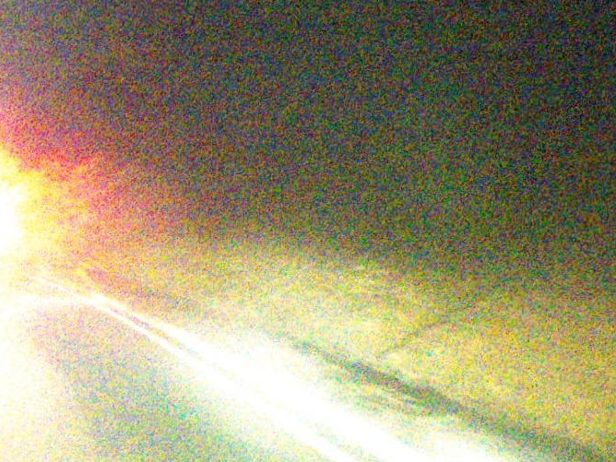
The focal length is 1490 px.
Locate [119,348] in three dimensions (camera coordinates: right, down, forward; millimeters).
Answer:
(-2118, 1261, 16669)

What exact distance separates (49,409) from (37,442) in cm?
145

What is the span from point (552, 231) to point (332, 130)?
11873 millimetres

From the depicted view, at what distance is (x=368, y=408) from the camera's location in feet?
36.8

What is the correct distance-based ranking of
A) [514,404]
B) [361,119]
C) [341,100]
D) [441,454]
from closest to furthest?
[441,454] < [514,404] < [361,119] < [341,100]

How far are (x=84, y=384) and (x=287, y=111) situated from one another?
19879 mm

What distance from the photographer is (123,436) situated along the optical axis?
10415 mm

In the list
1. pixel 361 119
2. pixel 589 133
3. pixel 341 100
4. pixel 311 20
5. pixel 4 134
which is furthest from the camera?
pixel 4 134

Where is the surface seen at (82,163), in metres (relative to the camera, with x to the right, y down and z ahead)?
(-8.72, -2.51, 57.38)

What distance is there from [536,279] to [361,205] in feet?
28.7

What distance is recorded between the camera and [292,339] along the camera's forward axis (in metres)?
16.7

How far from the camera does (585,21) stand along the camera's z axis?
19132mm

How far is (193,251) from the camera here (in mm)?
29891

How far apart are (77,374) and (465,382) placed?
3.68m

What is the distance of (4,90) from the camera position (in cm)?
6972

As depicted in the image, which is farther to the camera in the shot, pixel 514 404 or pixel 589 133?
pixel 589 133

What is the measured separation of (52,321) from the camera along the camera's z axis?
19.7 metres

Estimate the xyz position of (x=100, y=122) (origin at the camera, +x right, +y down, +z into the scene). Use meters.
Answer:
(-7.43, -3.73, 53.15)

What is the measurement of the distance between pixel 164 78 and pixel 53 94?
18.8m

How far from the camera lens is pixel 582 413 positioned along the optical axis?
10877 millimetres

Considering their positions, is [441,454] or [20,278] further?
[20,278]

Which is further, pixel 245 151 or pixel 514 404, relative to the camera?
pixel 245 151

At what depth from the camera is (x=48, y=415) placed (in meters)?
11.3
